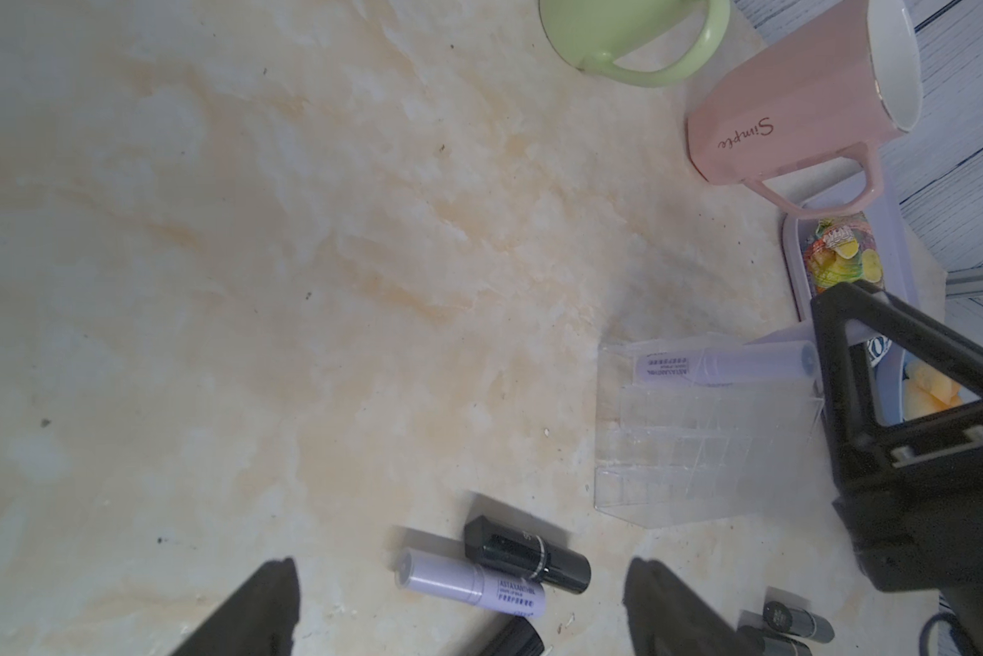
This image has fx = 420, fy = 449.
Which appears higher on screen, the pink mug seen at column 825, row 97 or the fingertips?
The pink mug seen at column 825, row 97.
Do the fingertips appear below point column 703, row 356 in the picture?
Yes.
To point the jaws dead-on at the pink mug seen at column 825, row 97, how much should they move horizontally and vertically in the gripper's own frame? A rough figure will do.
Right by 21 centimetres / up by 9 centimetres.
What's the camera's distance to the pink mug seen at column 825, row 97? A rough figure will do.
24 centimetres.
